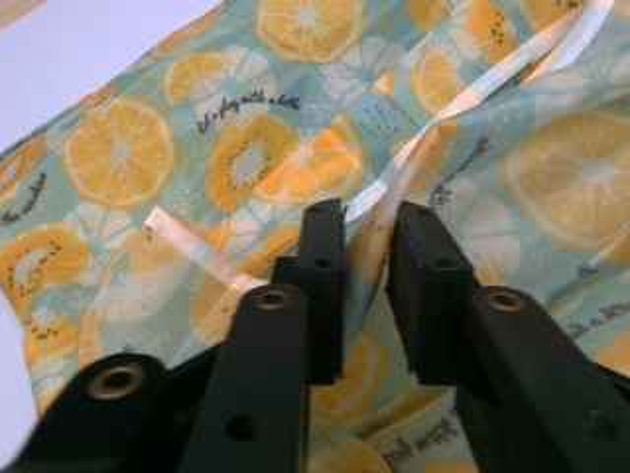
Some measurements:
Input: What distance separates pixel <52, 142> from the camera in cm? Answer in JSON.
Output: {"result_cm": 21.5}
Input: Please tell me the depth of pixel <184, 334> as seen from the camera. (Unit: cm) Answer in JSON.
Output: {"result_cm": 14.8}
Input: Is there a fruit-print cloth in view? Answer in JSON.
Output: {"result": true}
